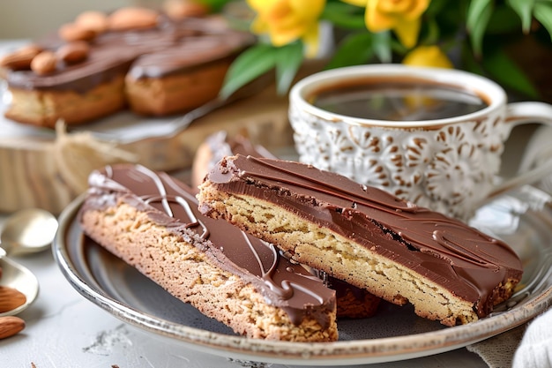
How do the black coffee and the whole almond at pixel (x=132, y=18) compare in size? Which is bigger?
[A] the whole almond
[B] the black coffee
[B] the black coffee
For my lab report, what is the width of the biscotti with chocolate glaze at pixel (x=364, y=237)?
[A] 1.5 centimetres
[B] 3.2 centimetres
[B] 3.2 centimetres
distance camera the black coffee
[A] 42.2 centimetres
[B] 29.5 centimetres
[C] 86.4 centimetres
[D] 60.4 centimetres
[A] 42.2 centimetres
